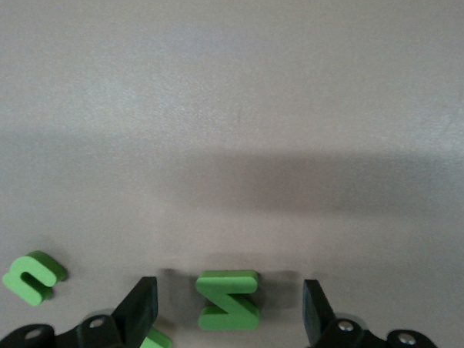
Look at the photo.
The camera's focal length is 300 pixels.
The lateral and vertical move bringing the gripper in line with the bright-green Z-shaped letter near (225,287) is 0.002 m left and 0.011 m up.
